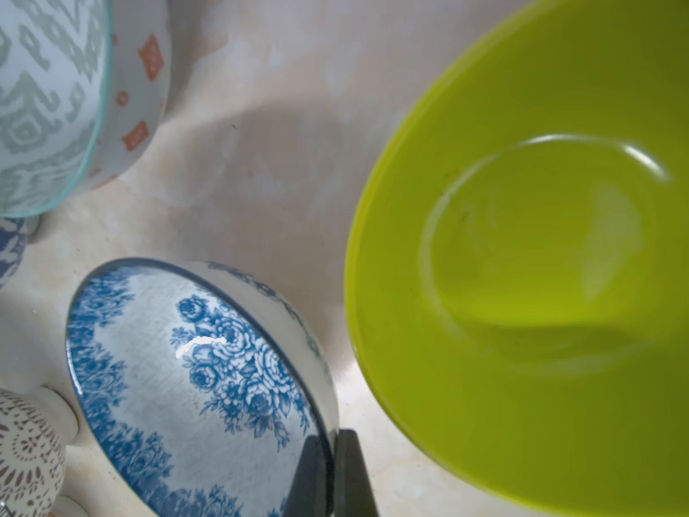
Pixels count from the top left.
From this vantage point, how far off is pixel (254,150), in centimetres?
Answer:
12.2 centimetres.
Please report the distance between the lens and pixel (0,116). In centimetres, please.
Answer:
11.8 centimetres.
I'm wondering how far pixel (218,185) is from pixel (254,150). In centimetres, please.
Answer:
2.4 centimetres.
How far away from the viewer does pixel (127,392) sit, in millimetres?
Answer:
119 millimetres.
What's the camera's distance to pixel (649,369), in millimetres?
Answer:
104 millimetres.
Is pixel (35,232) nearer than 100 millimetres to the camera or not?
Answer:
No.
